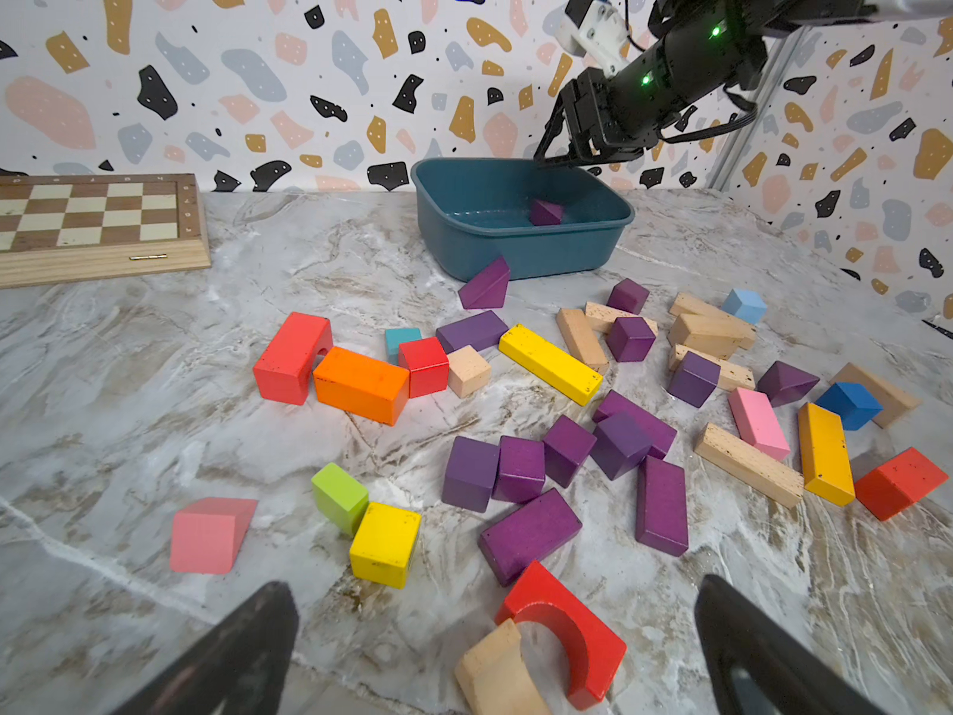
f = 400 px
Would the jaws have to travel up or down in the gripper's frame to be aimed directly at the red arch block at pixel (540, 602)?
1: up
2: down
2: down
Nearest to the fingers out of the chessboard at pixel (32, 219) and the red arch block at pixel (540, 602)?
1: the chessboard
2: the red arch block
2: the red arch block
